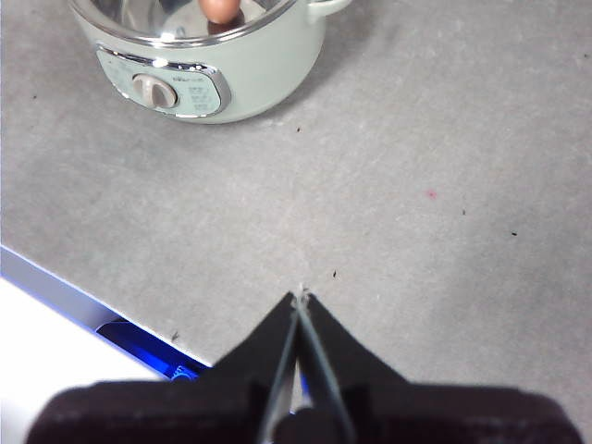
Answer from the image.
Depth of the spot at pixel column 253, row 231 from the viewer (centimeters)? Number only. 42.1
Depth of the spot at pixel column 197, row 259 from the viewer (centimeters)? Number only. 41.3
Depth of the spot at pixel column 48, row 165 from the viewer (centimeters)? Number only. 44.1
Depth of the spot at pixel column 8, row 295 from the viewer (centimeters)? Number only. 40.6
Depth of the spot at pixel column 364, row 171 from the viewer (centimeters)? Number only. 43.9
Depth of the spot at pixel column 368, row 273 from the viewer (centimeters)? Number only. 40.8
